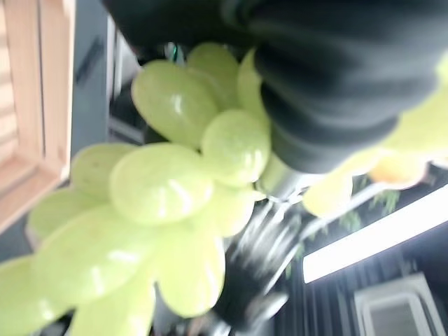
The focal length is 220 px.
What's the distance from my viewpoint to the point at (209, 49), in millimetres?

84 millimetres

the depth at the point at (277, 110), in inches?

2.5 inches

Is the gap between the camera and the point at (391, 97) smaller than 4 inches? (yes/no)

yes

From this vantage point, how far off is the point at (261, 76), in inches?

2.5 inches

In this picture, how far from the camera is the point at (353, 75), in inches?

2.0 inches

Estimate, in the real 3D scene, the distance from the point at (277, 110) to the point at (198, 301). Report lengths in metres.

0.069 metres

